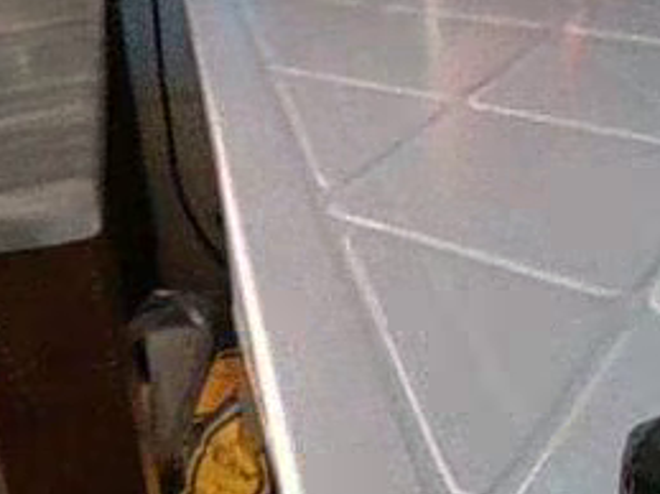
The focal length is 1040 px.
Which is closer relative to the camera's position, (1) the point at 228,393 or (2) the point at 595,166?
(2) the point at 595,166

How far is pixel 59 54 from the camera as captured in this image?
504 mm

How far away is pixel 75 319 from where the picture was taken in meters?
0.388

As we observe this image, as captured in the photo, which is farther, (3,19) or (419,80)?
(3,19)

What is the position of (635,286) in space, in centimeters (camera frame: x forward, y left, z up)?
(27.8, -7.9, -1.1)

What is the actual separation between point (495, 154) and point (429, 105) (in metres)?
0.058

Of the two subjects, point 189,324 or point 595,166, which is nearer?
point 595,166

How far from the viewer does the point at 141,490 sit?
438 millimetres

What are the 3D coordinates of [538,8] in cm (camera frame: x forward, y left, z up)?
(52.6, -9.9, 11.4)

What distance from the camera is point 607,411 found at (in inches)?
9.02

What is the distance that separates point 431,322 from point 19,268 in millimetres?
172

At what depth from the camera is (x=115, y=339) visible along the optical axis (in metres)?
0.401

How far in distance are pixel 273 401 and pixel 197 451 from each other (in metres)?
0.546

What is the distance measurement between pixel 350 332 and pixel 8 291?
165 mm

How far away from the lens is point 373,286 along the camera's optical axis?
286 mm

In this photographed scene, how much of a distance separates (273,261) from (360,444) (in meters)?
0.092

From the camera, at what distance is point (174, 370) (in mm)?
785

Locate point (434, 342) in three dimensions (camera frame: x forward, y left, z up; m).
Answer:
(0.258, -0.025, -0.024)

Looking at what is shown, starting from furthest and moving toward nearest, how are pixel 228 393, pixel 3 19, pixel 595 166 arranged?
pixel 228 393, pixel 3 19, pixel 595 166

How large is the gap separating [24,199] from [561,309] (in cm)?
18.9

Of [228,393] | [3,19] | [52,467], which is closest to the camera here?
[52,467]

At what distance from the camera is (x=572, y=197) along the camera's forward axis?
32.9cm

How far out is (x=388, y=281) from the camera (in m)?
0.287
